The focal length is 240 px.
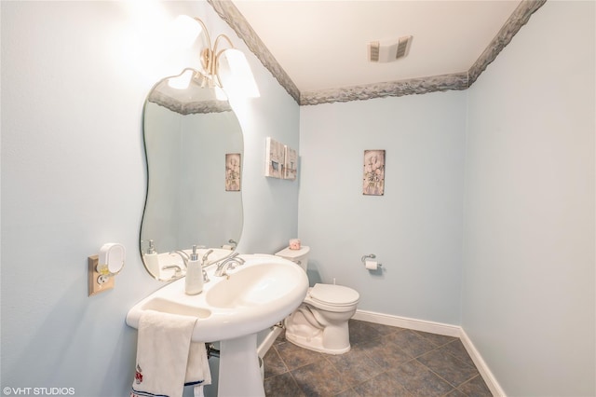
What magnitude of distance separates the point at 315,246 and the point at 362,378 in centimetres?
118

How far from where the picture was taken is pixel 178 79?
3.43 ft

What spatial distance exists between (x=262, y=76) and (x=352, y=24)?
70 cm

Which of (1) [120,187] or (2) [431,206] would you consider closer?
(1) [120,187]

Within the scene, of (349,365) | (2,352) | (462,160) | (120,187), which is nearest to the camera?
(2,352)

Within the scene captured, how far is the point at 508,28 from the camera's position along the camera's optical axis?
58.1 inches

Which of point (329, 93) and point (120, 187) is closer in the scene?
point (120, 187)

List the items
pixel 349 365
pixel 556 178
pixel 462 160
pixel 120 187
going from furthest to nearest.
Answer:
1. pixel 462 160
2. pixel 349 365
3. pixel 556 178
4. pixel 120 187

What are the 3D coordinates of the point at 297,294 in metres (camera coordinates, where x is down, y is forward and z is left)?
(0.39, 0.99, 0.00)

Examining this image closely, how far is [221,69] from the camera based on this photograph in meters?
1.33

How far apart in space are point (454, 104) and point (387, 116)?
0.57 m

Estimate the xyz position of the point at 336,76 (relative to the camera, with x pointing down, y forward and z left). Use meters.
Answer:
(-1.13, 2.22, -0.36)

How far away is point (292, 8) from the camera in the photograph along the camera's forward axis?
1.42m

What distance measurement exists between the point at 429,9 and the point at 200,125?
1.49 metres

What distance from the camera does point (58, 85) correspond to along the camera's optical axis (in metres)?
0.66

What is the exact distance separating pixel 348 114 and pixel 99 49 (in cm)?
205

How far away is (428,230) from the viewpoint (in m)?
2.21

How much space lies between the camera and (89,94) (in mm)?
732

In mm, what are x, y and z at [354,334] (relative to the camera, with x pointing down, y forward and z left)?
(1227, 2160, -510)

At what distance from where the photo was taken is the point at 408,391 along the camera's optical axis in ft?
5.07

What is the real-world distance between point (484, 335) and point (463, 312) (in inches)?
16.5

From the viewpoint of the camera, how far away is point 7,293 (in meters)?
0.57
